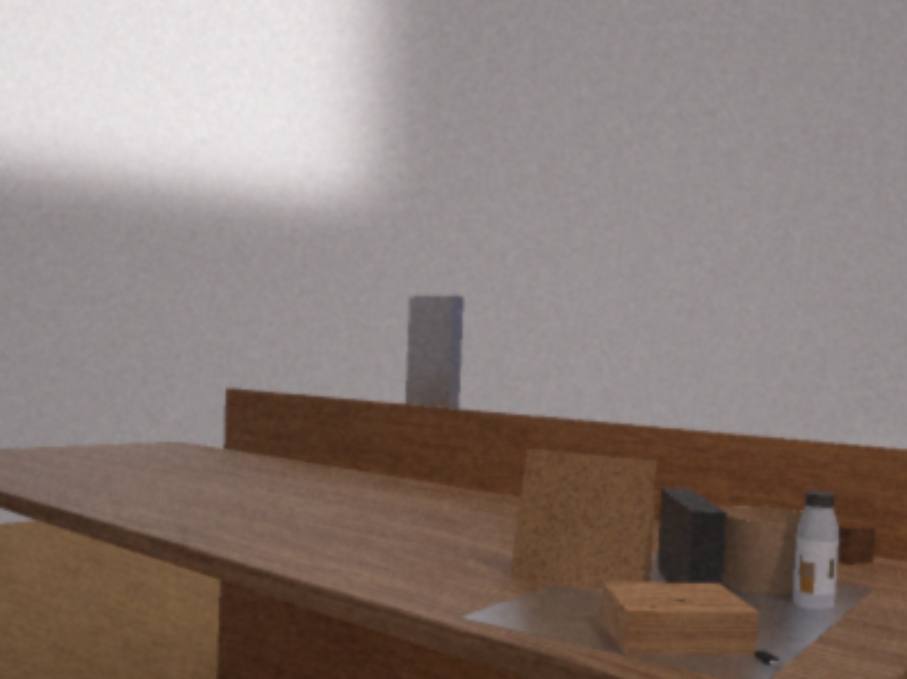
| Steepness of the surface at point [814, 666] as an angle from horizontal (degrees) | 0 degrees |
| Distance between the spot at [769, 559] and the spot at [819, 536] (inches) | 2.8 inches |
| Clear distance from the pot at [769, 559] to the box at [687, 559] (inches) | 0.7 inches |
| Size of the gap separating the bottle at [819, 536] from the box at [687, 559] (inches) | 3.4 inches |
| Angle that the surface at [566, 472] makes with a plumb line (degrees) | 11 degrees |
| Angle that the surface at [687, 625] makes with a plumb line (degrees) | 0 degrees |
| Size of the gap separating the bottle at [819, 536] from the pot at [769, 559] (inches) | 0.4 inches |
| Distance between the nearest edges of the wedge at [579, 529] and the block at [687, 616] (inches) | 3.3 inches |
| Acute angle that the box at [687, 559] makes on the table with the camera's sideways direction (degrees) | 88 degrees |
